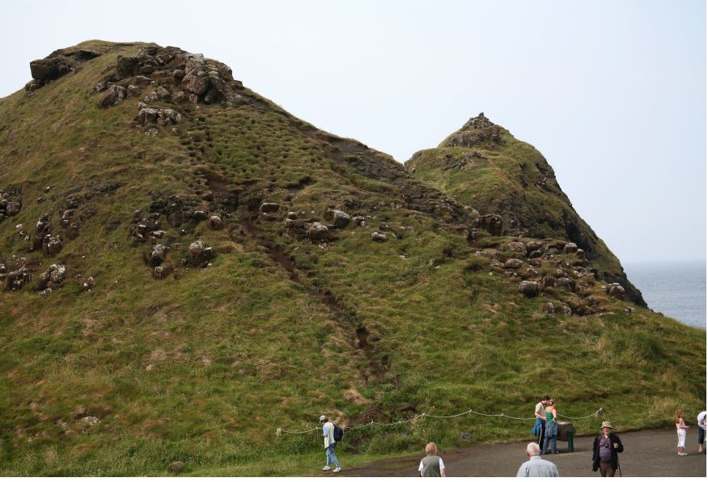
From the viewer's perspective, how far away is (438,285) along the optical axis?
4424 centimetres

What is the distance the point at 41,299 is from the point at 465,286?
1052 inches

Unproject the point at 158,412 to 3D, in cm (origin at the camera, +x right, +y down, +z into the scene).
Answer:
(-905, 798, 3283)

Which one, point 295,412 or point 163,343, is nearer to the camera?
point 295,412

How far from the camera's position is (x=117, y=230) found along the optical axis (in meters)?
50.1

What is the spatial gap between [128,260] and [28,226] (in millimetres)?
10601

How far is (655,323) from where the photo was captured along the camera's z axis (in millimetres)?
41189

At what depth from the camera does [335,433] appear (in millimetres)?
27114

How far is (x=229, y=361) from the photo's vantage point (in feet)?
122

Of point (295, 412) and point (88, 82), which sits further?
point (88, 82)

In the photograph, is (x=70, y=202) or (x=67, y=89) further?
(x=67, y=89)

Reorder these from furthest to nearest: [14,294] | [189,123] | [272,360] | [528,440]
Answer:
[189,123] > [14,294] > [272,360] > [528,440]

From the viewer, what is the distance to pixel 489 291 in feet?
143

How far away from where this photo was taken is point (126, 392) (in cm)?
3469

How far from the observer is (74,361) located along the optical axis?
38.0m

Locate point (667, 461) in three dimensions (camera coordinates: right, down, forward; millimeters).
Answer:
(11597, 8166, 26356)

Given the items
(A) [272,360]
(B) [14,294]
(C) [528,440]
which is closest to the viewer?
(C) [528,440]

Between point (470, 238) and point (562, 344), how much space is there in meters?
14.4

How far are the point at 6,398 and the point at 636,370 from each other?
31589 mm

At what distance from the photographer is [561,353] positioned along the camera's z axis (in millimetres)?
38017

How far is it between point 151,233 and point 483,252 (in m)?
23.0

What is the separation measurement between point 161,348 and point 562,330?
22402 millimetres

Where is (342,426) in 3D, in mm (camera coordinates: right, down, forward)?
(-510, 8353, 31885)
